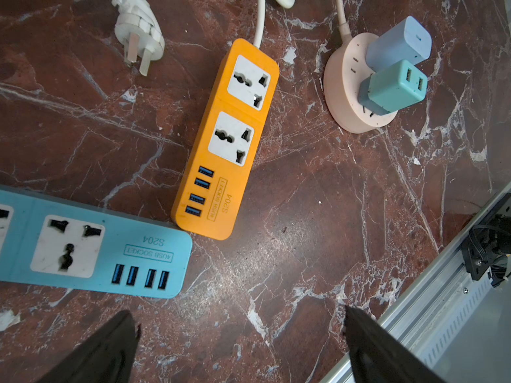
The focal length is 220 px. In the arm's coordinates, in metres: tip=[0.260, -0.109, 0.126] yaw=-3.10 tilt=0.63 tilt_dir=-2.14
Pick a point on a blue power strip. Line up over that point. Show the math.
Blue power strip: pixel (28, 235)
Going straight down, the gripper lands at: (190, 260)
Error right in the picture ≈ -0.105 m
Error up in the picture ≈ 0.030 m
Picture right, in the arm's axes = (cos(yaw), sin(yaw)) = (cos(-3.10), sin(-3.10)) = (-0.999, -0.042)
Picture up, in the arm's axes = (-sin(yaw), cos(yaw)) = (0.042, -0.999)
Move = error right × picture right + error up × picture up = -0.105 × (-0.999, -0.042) + 0.030 × (0.042, -0.999) = (0.106, -0.026) m
New position = tip + move = (0.260, -0.109) + (0.106, -0.026) = (0.366, -0.135) m
Distance to move = √(0.106² + (-0.026)²) = 0.109 m
Already lined up (within 0.02 m)? 0.109 ≥ 0.02, so no
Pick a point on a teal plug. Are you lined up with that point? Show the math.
Teal plug: pixel (392, 89)
Going straight down, the gripper lands at: (190, 260)
Error right in the picture ≈ 0.179 m
Error up in the picture ≈ 0.151 m
Picture right, in the arm's axes = (cos(yaw), sin(yaw)) = (cos(-3.10), sin(-3.10)) = (-0.999, -0.042)
Picture up, in the arm's axes = (-sin(yaw), cos(yaw)) = (0.042, -0.999)
Move = error right × picture right + error up × picture up = 0.179 × (-0.999, -0.042) + 0.151 × (0.042, -0.999) = (-0.172, -0.158) m
New position = tip + move = (0.260, -0.109) + (-0.172, -0.158) = (0.088, -0.267) m
Distance to move = √((-0.172)² + (-0.158)²) = 0.234 m
Lined up (within 0.02 m)? 0.234 ≥ 0.02, so no
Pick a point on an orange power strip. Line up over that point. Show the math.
Orange power strip: pixel (225, 143)
Going straight down, the gripper lands at: (190, 260)
Error right in the picture ≈ 0.023 m
Error up in the picture ≈ 0.095 m
Picture right, in the arm's axes = (cos(yaw), sin(yaw)) = (cos(-3.10), sin(-3.10)) = (-0.999, -0.042)
Picture up, in the arm's axes = (-sin(yaw), cos(yaw)) = (0.042, -0.999)
Move = error right × picture right + error up × picture up = 0.023 × (-0.999, -0.042) + 0.095 × (0.042, -0.999) = (-0.019, -0.096) m
New position = tip + move = (0.260, -0.109) + (-0.019, -0.096) = (0.241, -0.205) m
Distance to move = √((-0.019)² + (-0.096)²) = 0.098 m
Already lined up (within 0.02 m)? 0.098 ≥ 0.02, so no
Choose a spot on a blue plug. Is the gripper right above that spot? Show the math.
Blue plug: pixel (399, 45)
Going straight down, the gripper lands at: (190, 260)
Error right in the picture ≈ 0.192 m
Error up in the picture ≈ 0.195 m
Picture right, in the arm's axes = (cos(yaw), sin(yaw)) = (cos(-3.10), sin(-3.10)) = (-0.999, -0.042)
Picture up, in the arm's axes = (-sin(yaw), cos(yaw)) = (0.042, -0.999)
Move = error right × picture right + error up × picture up = 0.192 × (-0.999, -0.042) + 0.195 × (0.042, -0.999) = (-0.184, -0.203) m
New position = tip + move = (0.260, -0.109) + (-0.184, -0.203) = (0.076, -0.312) m
Distance to move = √((-0.184)² + (-0.203)²) = 0.274 m
Lined up (within 0.02 m)? 0.274 ≥ 0.02, so no
